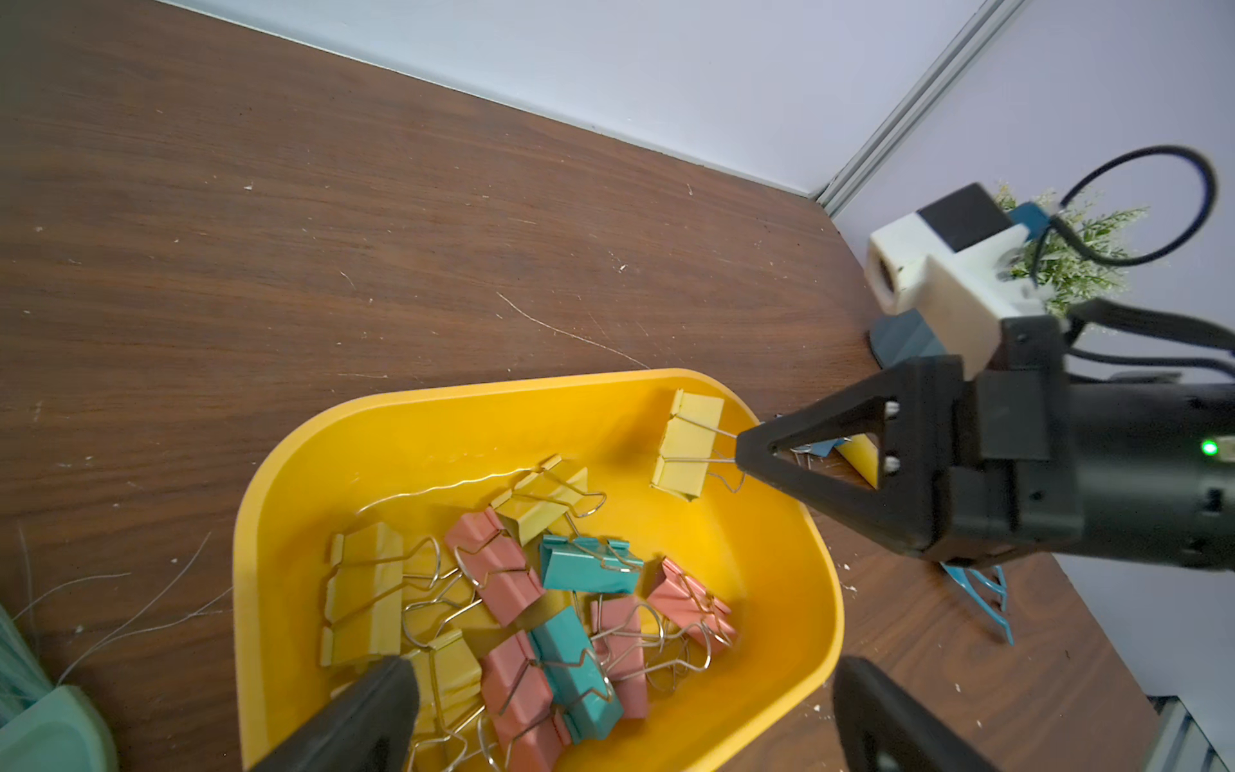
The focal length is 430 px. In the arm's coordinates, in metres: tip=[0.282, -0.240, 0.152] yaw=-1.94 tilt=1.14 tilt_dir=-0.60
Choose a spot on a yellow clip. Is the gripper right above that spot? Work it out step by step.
Yellow clip: at (692, 427)
Where the gripper would land: (495, 702)
Gap right in the image ≈ 0.072 m
Gap up in the image ≈ 0.113 m
Image right, in the arm's axes = (cos(yaw), sin(yaw)) = (cos(-1.94), sin(-1.94)) = (-0.361, -0.933)
Image up, in the arm's axes = (-sin(yaw), cos(yaw)) = (0.933, -0.361)
Move = gap right × image right + gap up × image up = 0.072 × (-0.361, -0.933) + 0.113 × (0.933, -0.361) = (0.079, -0.108) m
Target = tip + move = (0.282, -0.240) + (0.079, -0.108) = (0.361, -0.348) m
Length of the move = √(0.079² + (-0.108)²) = 0.134 m
Lined up (within 0.02 m)? 0.134 ≥ 0.02, so no
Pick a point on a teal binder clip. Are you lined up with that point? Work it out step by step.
Teal binder clip: at (585, 564)
Where the gripper would land: (495, 702)
Gap right in the image ≈ 0.036 m
Gap up in the image ≈ 0.057 m
Image right, in the arm's axes = (cos(yaw), sin(yaw)) = (cos(-1.94), sin(-1.94)) = (-0.361, -0.933)
Image up, in the arm's axes = (-sin(yaw), cos(yaw)) = (0.933, -0.361)
Move = gap right × image right + gap up × image up = 0.036 × (-0.361, -0.933) + 0.057 × (0.933, -0.361) = (0.040, -0.054) m
Target = tip + move = (0.282, -0.240) + (0.040, -0.054) = (0.322, -0.294) m
Length of the move = √(0.040² + (-0.054)²) = 0.067 m
Lined up (within 0.02 m)? 0.067 ≥ 0.02, so no
